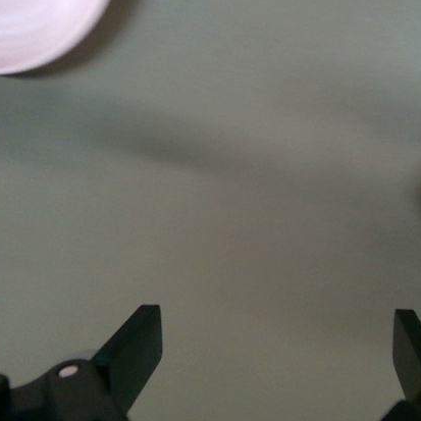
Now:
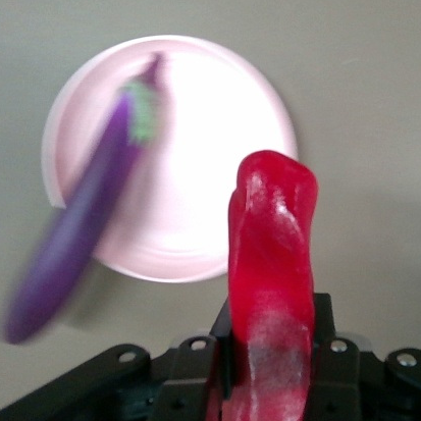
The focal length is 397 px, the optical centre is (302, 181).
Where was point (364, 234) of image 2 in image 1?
[241, 13]
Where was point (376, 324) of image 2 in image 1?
[264, 126]
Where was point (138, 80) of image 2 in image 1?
out of view
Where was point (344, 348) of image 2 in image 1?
on the gripper
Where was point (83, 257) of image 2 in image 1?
out of view
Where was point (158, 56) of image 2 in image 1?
out of view
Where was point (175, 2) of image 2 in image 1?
out of view
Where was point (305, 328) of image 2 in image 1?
moved
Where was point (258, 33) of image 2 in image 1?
out of view
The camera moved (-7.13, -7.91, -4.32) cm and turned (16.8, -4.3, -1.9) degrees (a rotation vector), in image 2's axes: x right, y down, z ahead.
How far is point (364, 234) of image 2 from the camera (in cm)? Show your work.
In image 1: (241, 13)
Lens distortion: small
With the camera's turn undone = (241, 13) rotated by (-16.8, 4.3, 1.9) degrees = (278, 138)
Disparity in y = 138 - 234 = -96 px
Pixels from centre = 138 - 181 = -43 px
Depth = (focal length × move down - pixels from centre × move ahead) / disparity = (397 × (-7.91) - (-43) × (-4.32)) / (-96) = (-3140.27 - 185.76) / (-96) = -3326.03 / (-96) = 34.6 cm
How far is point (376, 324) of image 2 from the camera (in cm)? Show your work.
In image 1: (264, 126)
Lens distortion: small
With the camera's turn undone = (264, 126) rotated by (-16.8, 4.3, 1.9) degrees = (294, 243)
Disparity in x = 294 - 376 = -82 px
Pixels from centre = 294 - 302 = -8 px
Depth = (focal length × move right - pixels from centre × move ahead) / disparity = (397 × (-7.13) - (-8) × (-4.32)) / (-82) = (-2830.61 - 34.56) / (-82) = -2865.17 / (-82) = 34.9 cm
